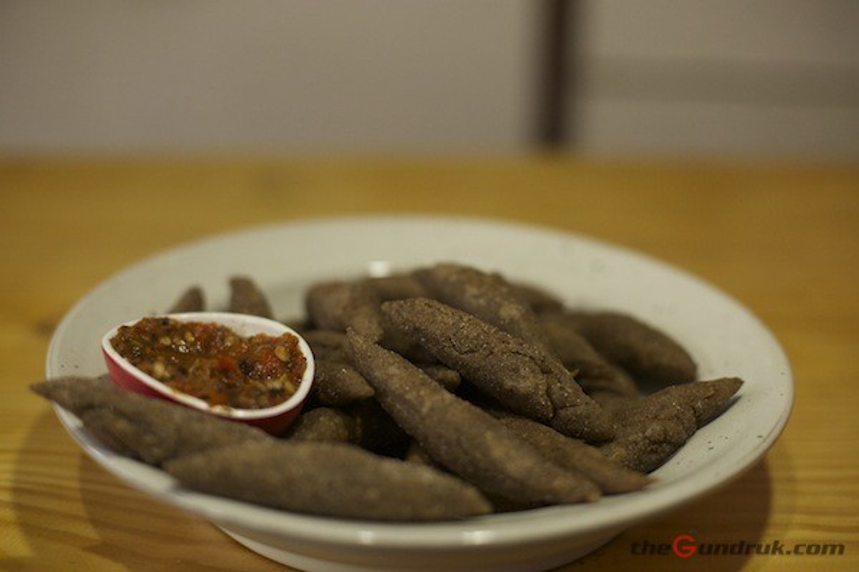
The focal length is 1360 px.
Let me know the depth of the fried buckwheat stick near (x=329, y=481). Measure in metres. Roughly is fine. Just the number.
0.42
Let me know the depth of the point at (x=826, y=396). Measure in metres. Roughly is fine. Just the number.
0.58
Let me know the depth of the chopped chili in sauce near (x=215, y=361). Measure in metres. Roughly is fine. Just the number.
0.47
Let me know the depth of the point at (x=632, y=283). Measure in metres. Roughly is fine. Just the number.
0.60
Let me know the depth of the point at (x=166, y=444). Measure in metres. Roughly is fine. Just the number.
0.44
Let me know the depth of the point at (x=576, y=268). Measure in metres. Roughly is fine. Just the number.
0.62
